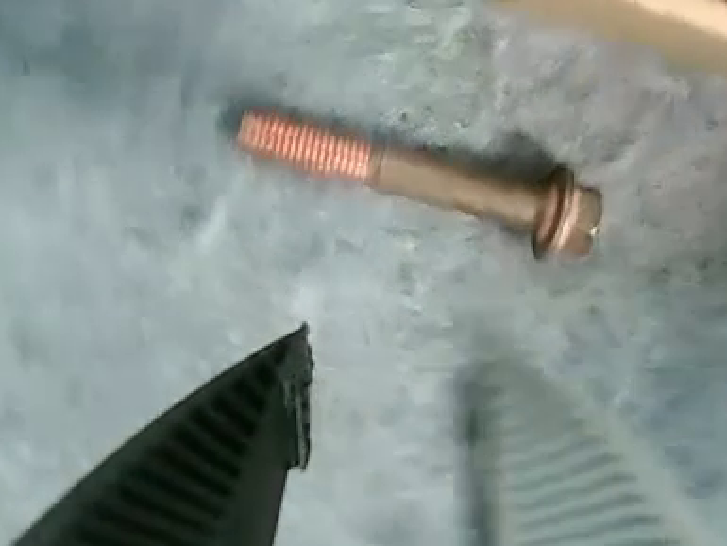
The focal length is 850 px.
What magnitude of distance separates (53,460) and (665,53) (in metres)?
0.161

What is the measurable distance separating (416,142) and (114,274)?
7.2 cm

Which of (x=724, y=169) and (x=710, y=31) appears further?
(x=724, y=169)

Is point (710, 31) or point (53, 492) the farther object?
point (53, 492)

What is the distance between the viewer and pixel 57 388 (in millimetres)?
192

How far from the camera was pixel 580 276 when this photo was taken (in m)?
0.190

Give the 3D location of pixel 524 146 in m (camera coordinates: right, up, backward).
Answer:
(0.035, 0.027, -0.183)

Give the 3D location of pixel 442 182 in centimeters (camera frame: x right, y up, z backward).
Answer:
(1.7, 2.0, -18.2)

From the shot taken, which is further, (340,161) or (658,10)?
(340,161)

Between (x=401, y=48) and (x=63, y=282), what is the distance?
89 mm

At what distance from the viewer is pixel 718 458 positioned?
20.2cm

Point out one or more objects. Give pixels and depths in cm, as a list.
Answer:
- loose bolt [410,174]: 18.2 cm

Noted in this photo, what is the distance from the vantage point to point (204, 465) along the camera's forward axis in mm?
103

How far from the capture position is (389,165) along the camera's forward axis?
181 millimetres

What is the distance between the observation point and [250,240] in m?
0.185

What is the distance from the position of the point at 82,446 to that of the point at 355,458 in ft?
0.204

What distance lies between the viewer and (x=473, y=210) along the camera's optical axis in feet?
0.607

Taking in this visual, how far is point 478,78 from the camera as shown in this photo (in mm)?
179
